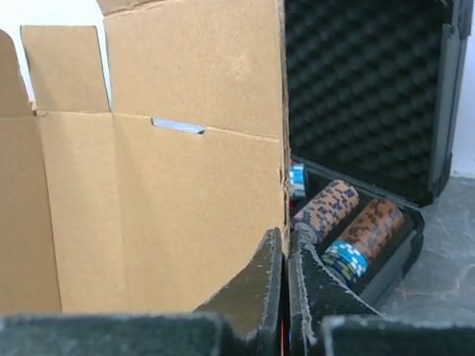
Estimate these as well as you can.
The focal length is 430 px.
Prompt: Which is closer to the manipulator's fingertips, the case at (378, 19) or the smaller brown cardboard box at (62, 207)?
Response: The answer is the smaller brown cardboard box.

